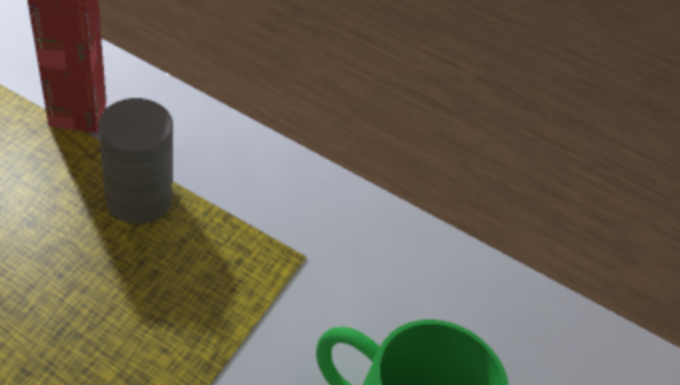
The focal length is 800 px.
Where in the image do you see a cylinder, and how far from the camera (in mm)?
(137,159), 538 mm

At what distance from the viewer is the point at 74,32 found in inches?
22.25

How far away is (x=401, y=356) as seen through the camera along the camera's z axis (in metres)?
0.492

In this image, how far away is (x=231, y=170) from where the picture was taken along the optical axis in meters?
0.646

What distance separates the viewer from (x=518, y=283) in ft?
2.047

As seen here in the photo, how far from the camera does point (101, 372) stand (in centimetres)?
51.2

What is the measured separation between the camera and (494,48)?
182.4cm
